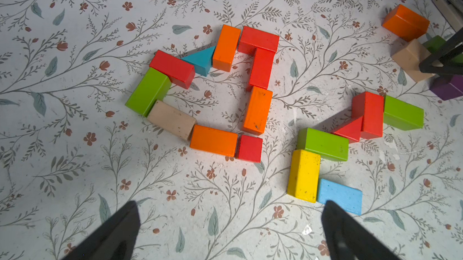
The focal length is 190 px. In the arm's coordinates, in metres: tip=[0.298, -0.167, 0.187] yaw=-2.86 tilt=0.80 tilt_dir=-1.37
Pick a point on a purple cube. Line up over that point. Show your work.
Purple cube: pixel (450, 87)
Where the gripper would land: (219, 185)
Offset right in the image: about 0.371 m
Offset up in the image: about 0.137 m
Image right, in the arm's axes = (cos(yaw), sin(yaw)) = (cos(-2.86), sin(-2.86)) = (-0.961, -0.278)
Image up, in the arm's axes = (-sin(yaw), cos(yaw)) = (0.278, -0.961)
Move = offset right * image right + offset up * image up = 0.371 * (-0.961, -0.278) + 0.137 * (0.278, -0.961) = (-0.318, -0.235) m
New position = tip + move = (0.298, -0.167) + (-0.318, -0.235) = (-0.020, -0.402) m
Length of the move = sqrt((-0.318)^2 + (-0.235)^2) = 0.395 m
Lined up before moving (within 0.02 m)? 0.395 >= 0.02, so no
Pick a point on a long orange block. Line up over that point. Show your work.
Long orange block: pixel (228, 39)
Where the gripper would land: (219, 185)
Offset right in the image: about 0.010 m
Offset up in the image: about 0.197 m
Image right, in the arm's axes = (cos(yaw), sin(yaw)) = (cos(-2.86), sin(-2.86)) = (-0.961, -0.278)
Image up, in the arm's axes = (-sin(yaw), cos(yaw)) = (0.278, -0.961)
Move = offset right * image right + offset up * image up = 0.010 * (-0.961, -0.278) + 0.197 * (0.278, -0.961) = (0.045, -0.192) m
New position = tip + move = (0.298, -0.167) + (0.045, -0.192) = (0.343, -0.359) m
Length of the move = sqrt(0.045^2 + (-0.192)^2) = 0.197 m
Lined up before moving (within 0.02 m)? 0.197 >= 0.02, so no
